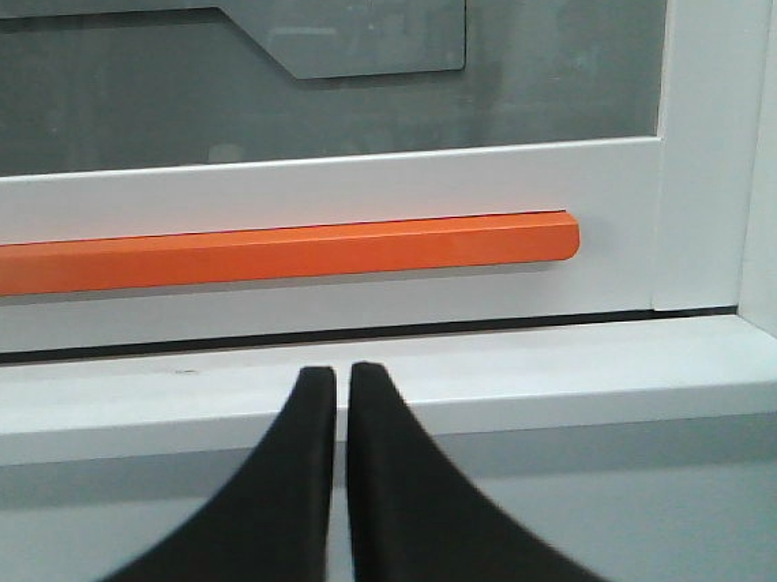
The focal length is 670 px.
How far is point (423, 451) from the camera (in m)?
0.089
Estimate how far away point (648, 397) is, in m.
0.362
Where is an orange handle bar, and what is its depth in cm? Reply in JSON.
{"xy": [247, 255], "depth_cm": 36.7}
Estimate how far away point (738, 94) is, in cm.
37.1
